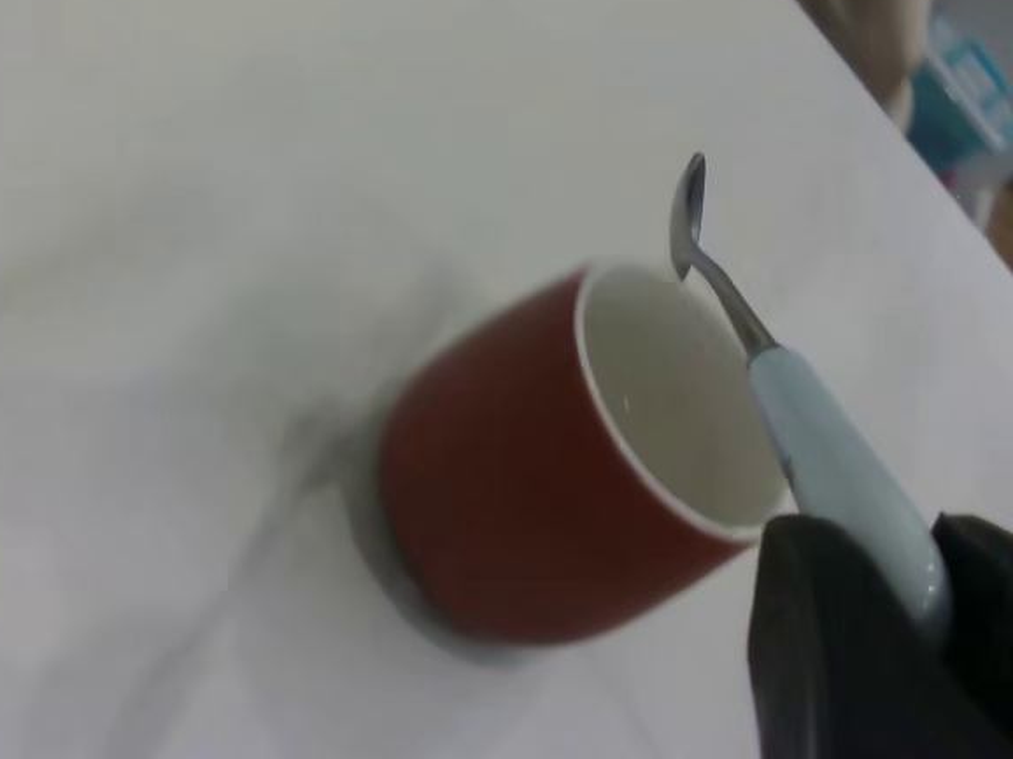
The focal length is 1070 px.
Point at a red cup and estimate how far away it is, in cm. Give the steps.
Location: (538, 481)
Edge pixels: (493, 318), (656, 604)
Apparent size = sqrt((656 - 493)^2 + (604 - 318)^2) = 329 px
Actual size ≈ 8.5 cm
Depth = focal length * actual size / apparent size = 1070 * 8.5 / 329 = 27.6 cm
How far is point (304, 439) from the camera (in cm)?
30.4
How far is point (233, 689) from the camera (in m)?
0.26
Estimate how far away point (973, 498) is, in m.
0.57
